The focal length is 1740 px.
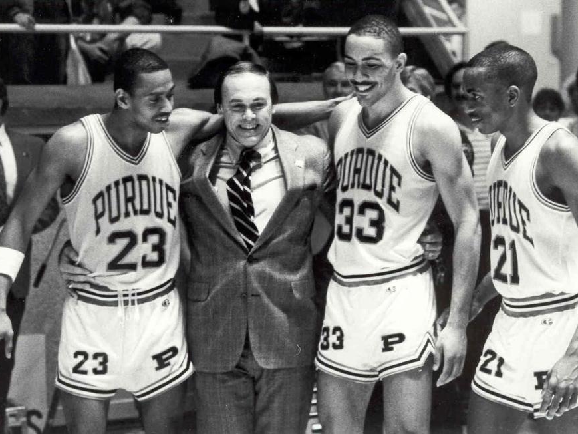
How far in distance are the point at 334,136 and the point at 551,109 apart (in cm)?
250

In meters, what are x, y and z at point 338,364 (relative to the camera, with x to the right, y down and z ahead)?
(0.20, 0.60, 7.14)

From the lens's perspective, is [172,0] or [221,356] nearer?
[221,356]

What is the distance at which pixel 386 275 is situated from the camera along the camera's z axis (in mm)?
7091

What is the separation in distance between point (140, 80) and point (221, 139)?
21.1 inches

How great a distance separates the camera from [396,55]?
23.3 ft

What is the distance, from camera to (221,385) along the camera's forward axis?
7209mm

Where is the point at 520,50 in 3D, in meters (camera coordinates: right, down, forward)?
(0.95, -0.68, 7.14)

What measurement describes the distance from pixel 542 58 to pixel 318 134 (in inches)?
67.2

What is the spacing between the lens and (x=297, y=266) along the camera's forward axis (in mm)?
7312

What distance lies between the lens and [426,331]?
7.10 meters

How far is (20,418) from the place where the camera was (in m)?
9.20

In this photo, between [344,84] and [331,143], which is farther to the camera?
[344,84]

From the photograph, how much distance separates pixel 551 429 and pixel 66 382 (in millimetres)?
1960

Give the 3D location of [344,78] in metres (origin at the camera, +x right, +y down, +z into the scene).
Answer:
(0.29, -0.72, 9.06)

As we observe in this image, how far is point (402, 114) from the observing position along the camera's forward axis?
7.08m

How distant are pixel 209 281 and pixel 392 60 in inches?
46.5

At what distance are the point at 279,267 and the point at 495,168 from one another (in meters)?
0.98

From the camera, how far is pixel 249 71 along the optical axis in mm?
7134

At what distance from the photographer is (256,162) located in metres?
7.25

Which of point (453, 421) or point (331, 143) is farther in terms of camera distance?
point (453, 421)
